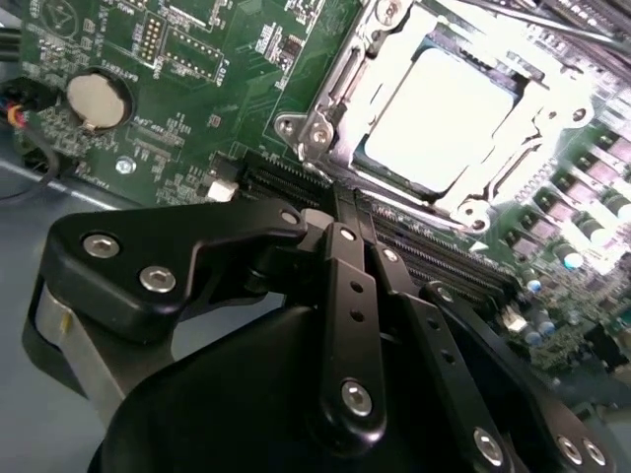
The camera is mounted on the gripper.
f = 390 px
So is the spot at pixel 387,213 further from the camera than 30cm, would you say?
no
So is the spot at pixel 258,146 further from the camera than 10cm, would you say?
yes
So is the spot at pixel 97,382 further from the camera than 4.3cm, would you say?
yes
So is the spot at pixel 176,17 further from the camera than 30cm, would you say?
no
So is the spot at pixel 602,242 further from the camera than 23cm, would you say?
no
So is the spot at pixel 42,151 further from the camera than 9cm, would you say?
yes
